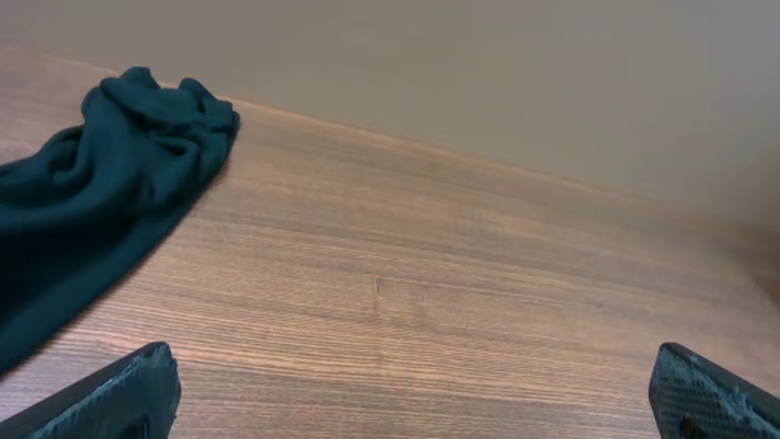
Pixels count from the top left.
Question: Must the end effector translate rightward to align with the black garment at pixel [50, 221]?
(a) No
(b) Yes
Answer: (a)

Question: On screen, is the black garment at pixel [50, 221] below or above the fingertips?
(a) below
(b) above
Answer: (b)

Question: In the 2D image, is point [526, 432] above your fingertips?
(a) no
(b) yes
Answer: (a)

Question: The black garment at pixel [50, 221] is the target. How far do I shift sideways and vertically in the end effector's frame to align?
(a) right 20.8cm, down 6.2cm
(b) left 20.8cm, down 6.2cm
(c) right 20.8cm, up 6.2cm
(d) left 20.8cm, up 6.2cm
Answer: (b)

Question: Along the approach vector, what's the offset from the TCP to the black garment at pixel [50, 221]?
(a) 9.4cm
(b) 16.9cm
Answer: (b)

